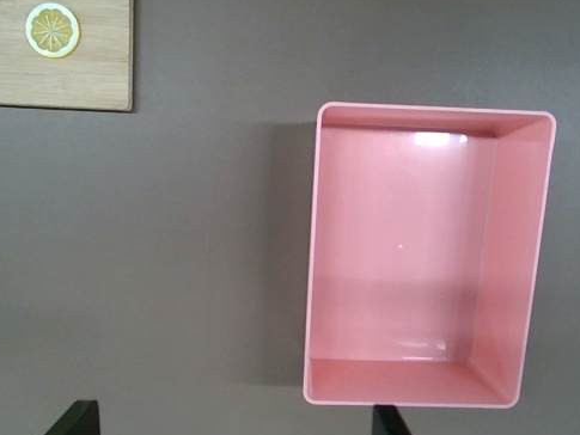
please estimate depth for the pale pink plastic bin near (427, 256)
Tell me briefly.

The distance from the camera to the pale pink plastic bin near (427, 256) is 0.583 meters.

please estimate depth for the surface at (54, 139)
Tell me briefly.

The distance from the camera to the surface at (54, 139) is 0.543 meters.

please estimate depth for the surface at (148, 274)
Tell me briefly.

The distance from the camera to the surface at (148, 274) is 0.568 meters.

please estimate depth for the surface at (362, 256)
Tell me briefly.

The distance from the camera to the surface at (362, 256) is 0.579 meters.

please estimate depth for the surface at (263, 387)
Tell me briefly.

The distance from the camera to the surface at (263, 387) is 0.592 meters.

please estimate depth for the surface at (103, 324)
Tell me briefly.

The distance from the camera to the surface at (103, 324) is 0.572 meters.

